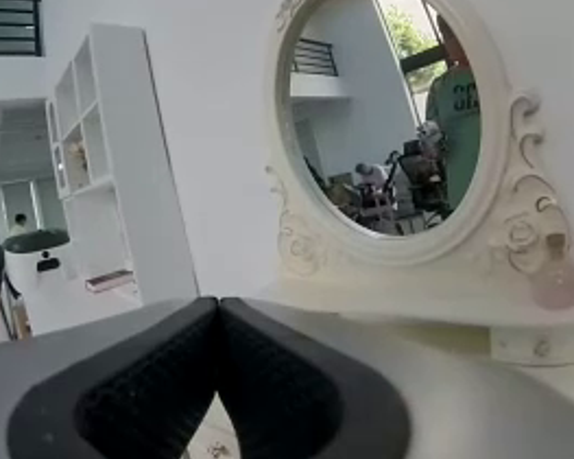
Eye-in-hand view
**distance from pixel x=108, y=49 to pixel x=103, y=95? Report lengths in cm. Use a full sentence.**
The real-world distance between pixel x=108, y=49 and pixel x=103, y=95 is approximately 21.4 centimeters.

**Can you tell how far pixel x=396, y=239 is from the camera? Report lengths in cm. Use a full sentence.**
Along the camera's viewing axis, pixel x=396, y=239 is 74.5 centimeters out.

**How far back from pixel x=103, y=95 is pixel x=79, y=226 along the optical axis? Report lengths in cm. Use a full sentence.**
Pixel x=79, y=226 is farther from the camera than pixel x=103, y=95 by 45.3 centimeters.

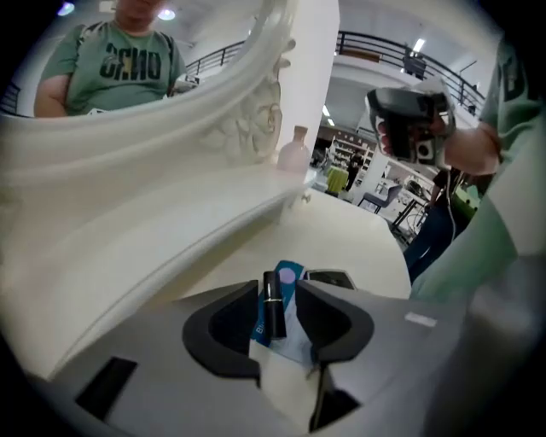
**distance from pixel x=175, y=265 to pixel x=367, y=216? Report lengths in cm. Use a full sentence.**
The real-world distance between pixel x=175, y=265 and pixel x=367, y=216 is approximately 49.6 centimeters.

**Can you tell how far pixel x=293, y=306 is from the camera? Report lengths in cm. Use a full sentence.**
Along the camera's viewing axis, pixel x=293, y=306 is 13.1 centimeters out.

